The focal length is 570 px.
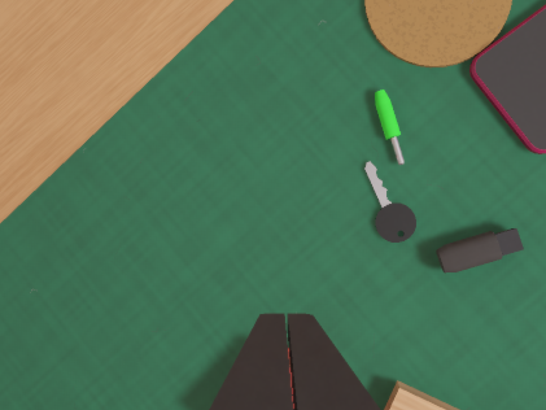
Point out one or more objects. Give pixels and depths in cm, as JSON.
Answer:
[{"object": "plug", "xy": [477, 249], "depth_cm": 33.4}, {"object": "key", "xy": [391, 213], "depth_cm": 35.4}]

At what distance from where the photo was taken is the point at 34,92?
0.394 metres

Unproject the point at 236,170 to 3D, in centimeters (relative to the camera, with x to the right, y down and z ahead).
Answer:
(-2.4, -2.3, 37.2)

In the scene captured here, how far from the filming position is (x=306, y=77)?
0.366 m

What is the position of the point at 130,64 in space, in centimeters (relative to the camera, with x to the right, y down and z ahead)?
(-9.7, -9.5, 38.4)

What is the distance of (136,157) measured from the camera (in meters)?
0.382

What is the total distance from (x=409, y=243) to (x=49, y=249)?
0.242 meters

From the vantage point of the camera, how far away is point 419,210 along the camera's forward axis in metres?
0.355

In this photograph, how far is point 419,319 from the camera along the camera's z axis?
1.160ft

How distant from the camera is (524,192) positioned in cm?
34.6

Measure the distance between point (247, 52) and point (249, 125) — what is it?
0.048 meters

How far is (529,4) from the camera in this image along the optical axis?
0.348 meters

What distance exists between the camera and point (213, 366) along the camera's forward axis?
1.218 feet
